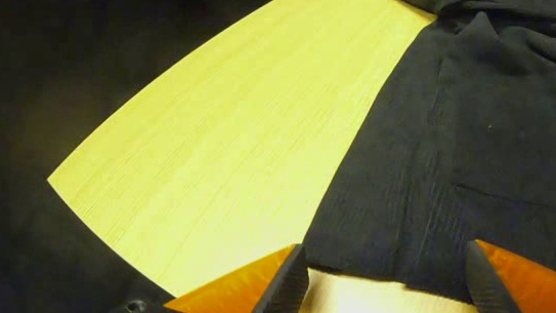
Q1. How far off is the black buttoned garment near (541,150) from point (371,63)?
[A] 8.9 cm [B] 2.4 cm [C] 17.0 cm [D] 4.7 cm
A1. C

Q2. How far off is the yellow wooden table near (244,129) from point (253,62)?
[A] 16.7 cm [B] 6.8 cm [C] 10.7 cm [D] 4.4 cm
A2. C

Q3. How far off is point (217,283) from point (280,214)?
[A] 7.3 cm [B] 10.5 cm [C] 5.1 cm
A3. A

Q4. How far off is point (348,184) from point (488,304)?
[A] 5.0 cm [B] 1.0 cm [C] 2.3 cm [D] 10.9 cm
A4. D

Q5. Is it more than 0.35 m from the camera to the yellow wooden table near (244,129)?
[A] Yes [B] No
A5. B

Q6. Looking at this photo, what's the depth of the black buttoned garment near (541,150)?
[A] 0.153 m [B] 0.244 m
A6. A

